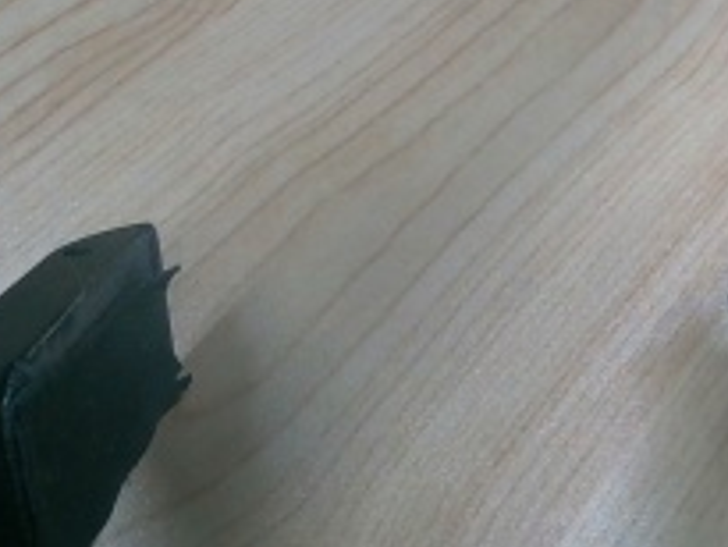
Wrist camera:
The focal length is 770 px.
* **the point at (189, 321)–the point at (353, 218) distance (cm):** 2.8
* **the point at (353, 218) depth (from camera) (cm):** 11.7
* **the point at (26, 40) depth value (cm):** 13.4
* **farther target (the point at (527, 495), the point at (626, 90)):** point at (626, 90)
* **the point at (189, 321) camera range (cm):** 11.2
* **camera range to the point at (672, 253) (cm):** 11.2
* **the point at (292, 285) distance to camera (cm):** 11.3
